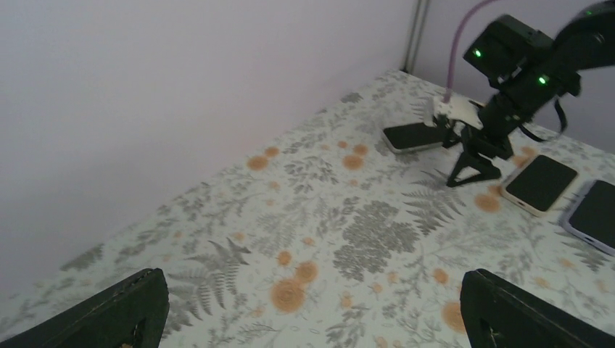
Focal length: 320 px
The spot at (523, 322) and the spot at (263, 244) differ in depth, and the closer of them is the spot at (523, 322).
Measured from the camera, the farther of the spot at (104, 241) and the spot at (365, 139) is the spot at (365, 139).
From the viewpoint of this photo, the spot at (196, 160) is 53 centimetres away.
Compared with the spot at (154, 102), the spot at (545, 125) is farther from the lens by 27 centimetres.
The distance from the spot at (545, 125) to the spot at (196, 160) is 75 centimetres.
